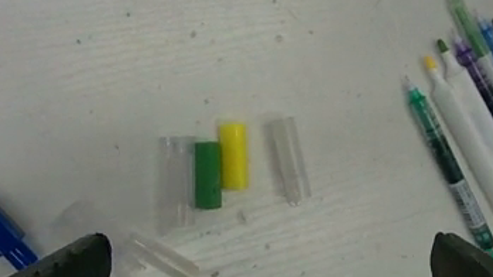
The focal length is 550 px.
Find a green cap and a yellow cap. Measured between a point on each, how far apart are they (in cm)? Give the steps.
Green cap: pixel (206, 153), depth ~ 24.9 cm
Yellow cap: pixel (232, 133), depth ~ 25.4 cm
Offset in the image plane ~ 1.4 cm
Depth offset = 25.4 - 24.9 = 0.5 cm
Straight-line distance = sqrt(offset in the image plane**2 + depth offset**2) = sqrt(1.4**2 + 0.5**2) = 1.5 cm
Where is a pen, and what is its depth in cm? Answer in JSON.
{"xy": [427, 119], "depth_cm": 29.4}
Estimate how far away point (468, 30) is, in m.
0.307
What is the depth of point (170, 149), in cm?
24.7
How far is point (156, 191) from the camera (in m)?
0.245
